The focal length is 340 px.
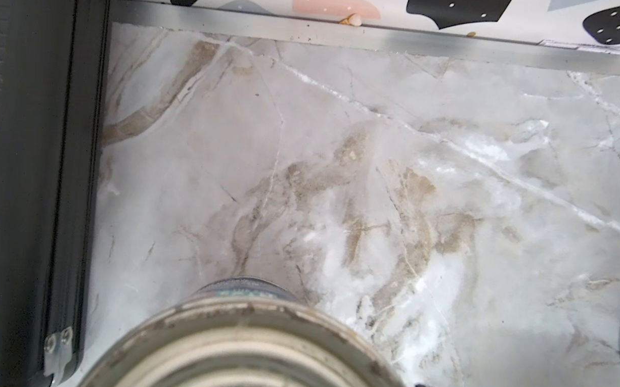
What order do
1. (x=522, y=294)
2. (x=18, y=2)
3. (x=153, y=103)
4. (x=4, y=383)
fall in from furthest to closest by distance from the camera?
(x=522, y=294)
(x=153, y=103)
(x=18, y=2)
(x=4, y=383)

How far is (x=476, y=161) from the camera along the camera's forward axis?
21.1cm

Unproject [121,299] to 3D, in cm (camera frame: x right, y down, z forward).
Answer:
(-9.9, 5.2, 16.0)

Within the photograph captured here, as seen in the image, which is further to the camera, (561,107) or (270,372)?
(561,107)

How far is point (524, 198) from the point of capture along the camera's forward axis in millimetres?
212

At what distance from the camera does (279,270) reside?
17.9 centimetres

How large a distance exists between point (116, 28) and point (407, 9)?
17.4 centimetres

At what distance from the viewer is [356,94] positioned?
8.06 inches

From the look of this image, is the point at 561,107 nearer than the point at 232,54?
No

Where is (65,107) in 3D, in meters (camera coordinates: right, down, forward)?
(-0.104, -0.035, 0.131)

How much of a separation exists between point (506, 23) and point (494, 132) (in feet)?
0.233

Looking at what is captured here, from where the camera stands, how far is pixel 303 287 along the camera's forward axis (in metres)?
0.180

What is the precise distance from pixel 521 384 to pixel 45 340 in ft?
0.747

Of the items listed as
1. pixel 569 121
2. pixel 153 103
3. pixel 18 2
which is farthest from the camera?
pixel 569 121

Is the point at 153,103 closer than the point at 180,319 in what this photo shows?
No

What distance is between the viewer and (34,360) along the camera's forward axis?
0.349 ft

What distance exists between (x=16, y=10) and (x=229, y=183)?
0.112 m

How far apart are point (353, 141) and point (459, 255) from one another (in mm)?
80

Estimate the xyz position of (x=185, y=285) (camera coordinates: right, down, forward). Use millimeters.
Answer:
(-66, 46, 168)

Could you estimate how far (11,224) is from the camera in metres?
0.104

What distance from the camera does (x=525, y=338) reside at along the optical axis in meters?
0.199

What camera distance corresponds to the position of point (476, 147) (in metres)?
0.212

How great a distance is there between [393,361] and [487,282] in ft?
0.212
